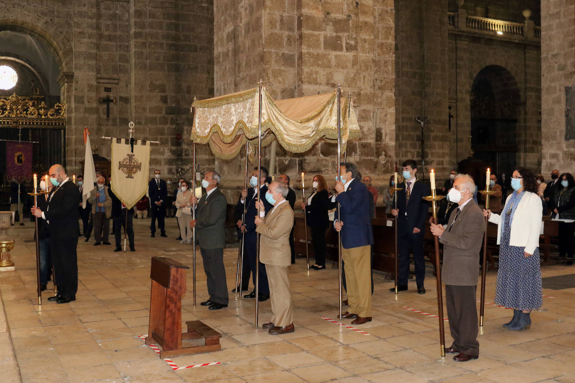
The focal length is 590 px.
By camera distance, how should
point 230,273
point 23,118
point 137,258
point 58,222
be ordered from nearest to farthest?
point 58,222 → point 230,273 → point 137,258 → point 23,118

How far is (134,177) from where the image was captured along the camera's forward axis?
36.9 feet

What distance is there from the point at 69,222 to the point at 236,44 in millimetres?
5720

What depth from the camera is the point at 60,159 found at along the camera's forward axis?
19.5 metres

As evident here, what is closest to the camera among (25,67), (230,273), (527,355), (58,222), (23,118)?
(527,355)

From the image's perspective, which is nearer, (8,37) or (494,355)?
(494,355)

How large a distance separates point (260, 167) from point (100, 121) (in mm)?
14300

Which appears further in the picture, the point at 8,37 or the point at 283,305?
the point at 8,37

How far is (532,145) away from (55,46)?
19.2 meters

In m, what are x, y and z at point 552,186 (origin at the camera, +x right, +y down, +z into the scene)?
(5.33, -0.10, 11.84)

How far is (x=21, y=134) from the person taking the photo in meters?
20.4

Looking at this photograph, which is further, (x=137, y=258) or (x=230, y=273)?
(x=137, y=258)

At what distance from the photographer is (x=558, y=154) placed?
44.8ft

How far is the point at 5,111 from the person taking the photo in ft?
59.5

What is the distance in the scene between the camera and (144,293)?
306 inches

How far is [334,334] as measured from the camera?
18.9ft

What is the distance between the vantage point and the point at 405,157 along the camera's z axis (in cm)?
2144

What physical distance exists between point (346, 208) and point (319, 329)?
4.26 feet

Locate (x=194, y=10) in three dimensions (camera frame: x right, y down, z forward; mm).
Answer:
(-3083, -6008, 19453)

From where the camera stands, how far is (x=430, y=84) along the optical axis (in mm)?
21922

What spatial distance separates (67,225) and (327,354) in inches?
154

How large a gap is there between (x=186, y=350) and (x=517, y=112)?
23.4 metres

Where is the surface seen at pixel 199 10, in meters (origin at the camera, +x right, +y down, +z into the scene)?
(-2.93, -6.03, 19.52)
